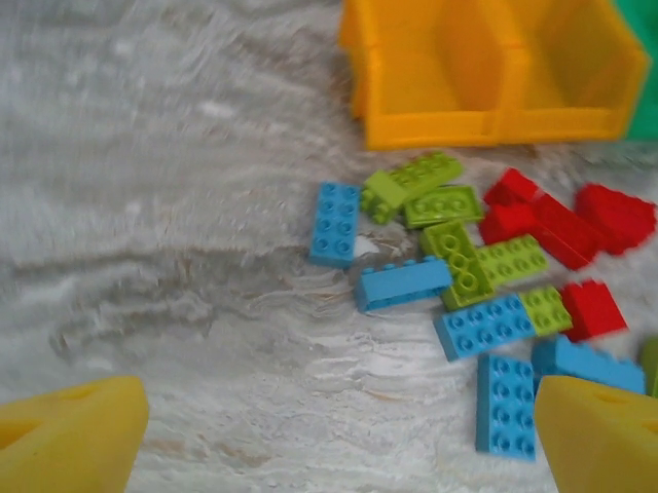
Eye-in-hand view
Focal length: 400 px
I need the offset from my fingertips to the orange bin at 437,71 along my own left/right, up/down and forward/back axes. Reply in plain English.
The arm brings its fingertips to the orange bin at 437,71 by translating the gripper 3.9 inches to the right, 2.3 inches up and 14.8 inches forward.
Looking down the gripper's axis, how far ahead of the tips is the lime green brick at 549,315? Reply in plain English.
In the pointing direction, the distance still to close between the jaws and the lime green brick at 549,315 is 7.0 inches.
Measured only along the gripper's pointing direction, how far away from the fingertips is the light blue brick at 336,213? Reply in plain English.
Looking down the gripper's axis, the fingertips are behind the light blue brick at 336,213 by 8.6 inches.
If I wanted my jaws lined up with the lime green brick at 549,315, how far would I slide sideways? Reply in plain English.
The arm's lateral step to align the jaws with the lime green brick at 549,315 is 6.2 inches to the right.
